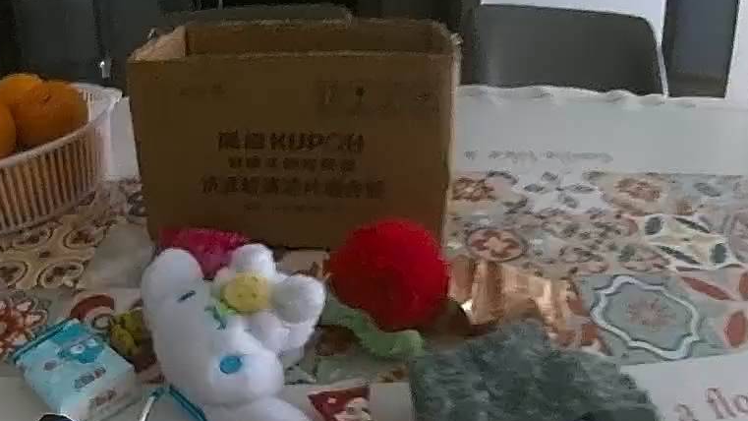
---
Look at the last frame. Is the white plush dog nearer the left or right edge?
left
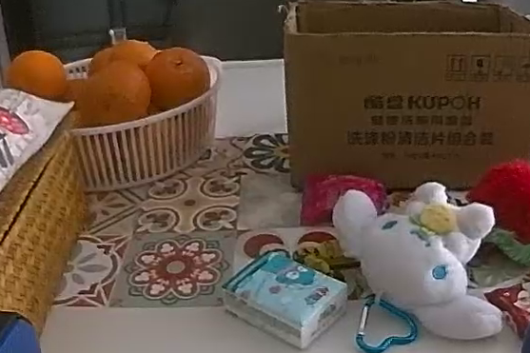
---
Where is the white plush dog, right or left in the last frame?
right
